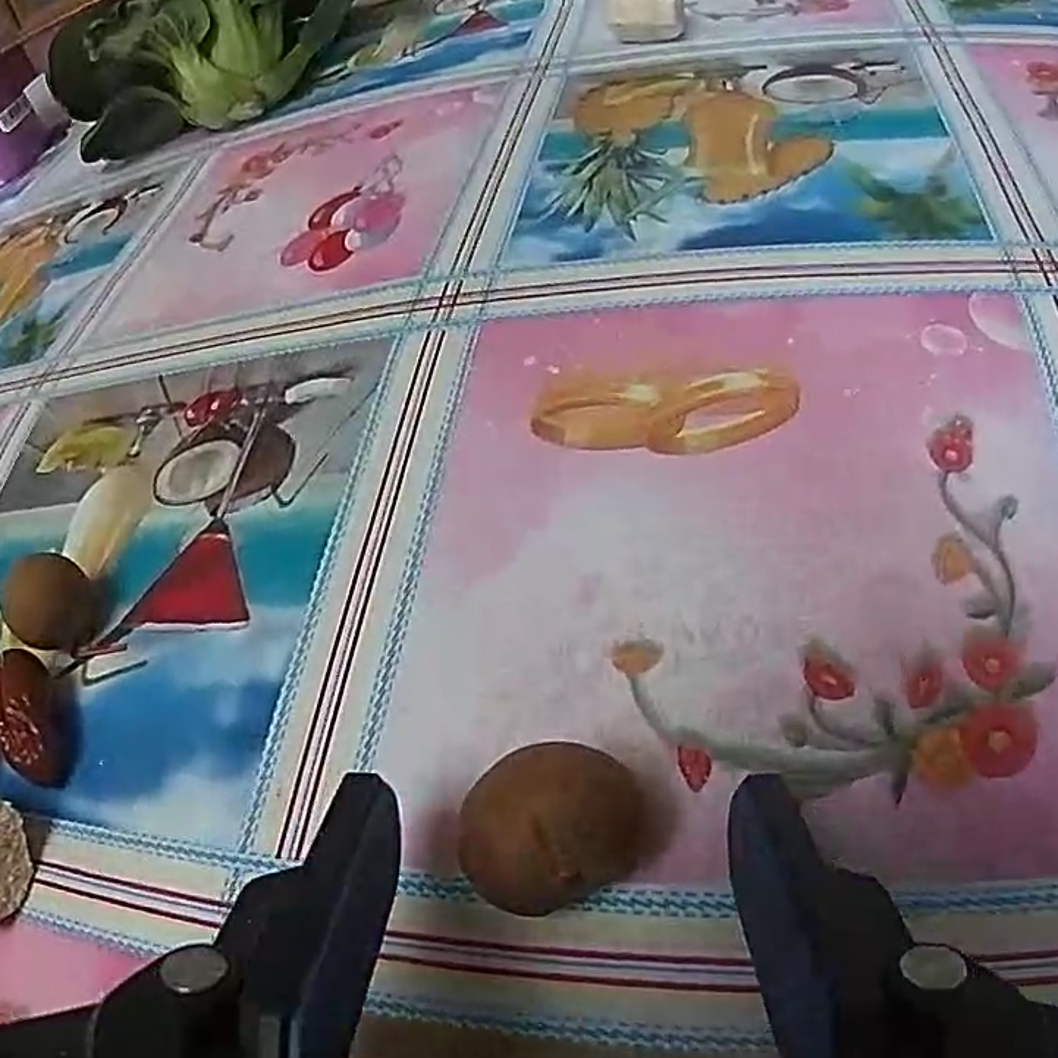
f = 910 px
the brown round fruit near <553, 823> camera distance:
116mm
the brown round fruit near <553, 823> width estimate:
27mm
